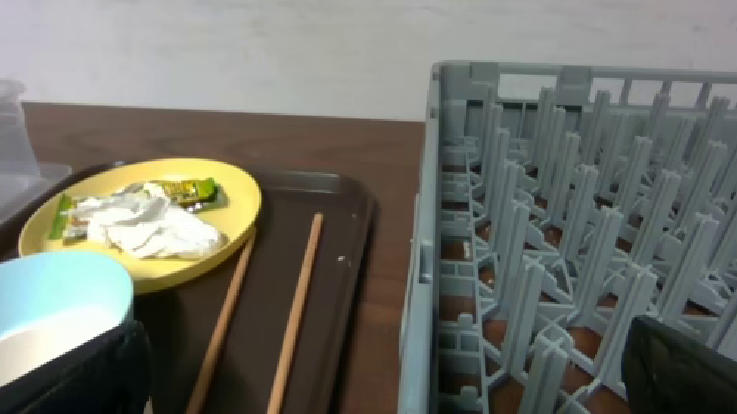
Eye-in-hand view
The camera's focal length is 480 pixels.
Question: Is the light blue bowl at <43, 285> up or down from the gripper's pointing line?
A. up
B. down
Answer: B

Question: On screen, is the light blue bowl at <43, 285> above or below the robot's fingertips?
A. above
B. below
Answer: A

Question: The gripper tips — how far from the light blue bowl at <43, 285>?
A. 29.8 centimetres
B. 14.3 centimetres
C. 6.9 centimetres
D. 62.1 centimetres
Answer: A

